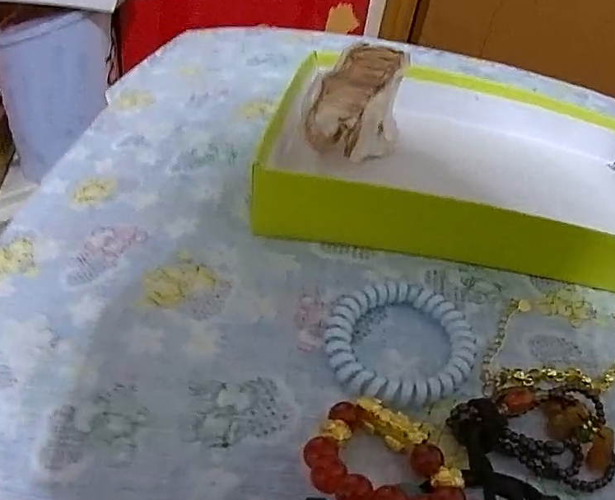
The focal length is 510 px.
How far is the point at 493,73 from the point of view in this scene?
0.419 m

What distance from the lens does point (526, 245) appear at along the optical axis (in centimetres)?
19.9

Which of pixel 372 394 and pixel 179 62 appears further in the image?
pixel 179 62

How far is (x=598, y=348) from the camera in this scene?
18.0cm

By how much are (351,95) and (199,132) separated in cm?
9.7

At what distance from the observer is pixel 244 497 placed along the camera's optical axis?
0.132 m

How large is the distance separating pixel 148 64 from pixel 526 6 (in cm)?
89.8

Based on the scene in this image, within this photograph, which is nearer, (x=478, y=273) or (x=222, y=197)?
(x=478, y=273)

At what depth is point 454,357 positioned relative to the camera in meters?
0.169

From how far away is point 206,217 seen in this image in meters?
0.227

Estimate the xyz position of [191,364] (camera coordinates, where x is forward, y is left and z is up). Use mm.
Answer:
(167, 40, -37)

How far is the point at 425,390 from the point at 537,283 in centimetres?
8.7

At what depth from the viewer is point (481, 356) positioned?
0.174m

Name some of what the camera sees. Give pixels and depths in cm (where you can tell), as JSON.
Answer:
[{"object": "light blue spiral tie", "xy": [400, 348]}, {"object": "lime green tray", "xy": [519, 233], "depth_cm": 19.6}, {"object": "dark bead bracelet", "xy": [544, 431]}]

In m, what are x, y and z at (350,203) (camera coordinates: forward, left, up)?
(0.201, -0.016, 0.019)

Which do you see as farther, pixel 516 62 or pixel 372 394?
pixel 516 62

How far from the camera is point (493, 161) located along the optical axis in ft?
0.940

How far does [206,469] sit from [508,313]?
0.131 meters
